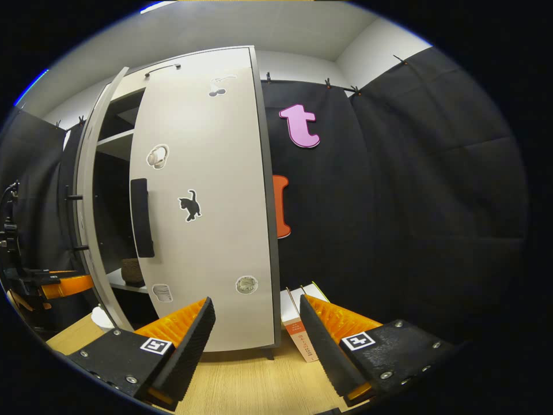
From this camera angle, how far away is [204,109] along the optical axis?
313 mm

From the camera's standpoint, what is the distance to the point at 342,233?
790 millimetres

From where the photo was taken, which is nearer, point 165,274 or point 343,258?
point 165,274

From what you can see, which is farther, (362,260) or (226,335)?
(362,260)

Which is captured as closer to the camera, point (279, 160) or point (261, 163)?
point (261, 163)

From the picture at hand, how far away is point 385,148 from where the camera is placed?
0.775 m

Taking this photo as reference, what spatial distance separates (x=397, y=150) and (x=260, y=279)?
870 mm

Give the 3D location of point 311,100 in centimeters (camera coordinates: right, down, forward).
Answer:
(22.6, -69.3, 88.1)

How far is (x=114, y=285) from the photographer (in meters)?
0.309

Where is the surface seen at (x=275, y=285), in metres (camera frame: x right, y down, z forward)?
(0.001, 0.180, 0.344)

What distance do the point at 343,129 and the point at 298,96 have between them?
33.5 centimetres

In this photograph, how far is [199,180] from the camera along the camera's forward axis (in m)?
0.307

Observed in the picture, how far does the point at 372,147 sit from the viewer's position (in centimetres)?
84.7

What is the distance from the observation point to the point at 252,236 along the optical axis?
33.1cm

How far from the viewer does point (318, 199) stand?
792 millimetres

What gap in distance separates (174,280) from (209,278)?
0.236 feet

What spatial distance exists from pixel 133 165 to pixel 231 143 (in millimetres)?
200
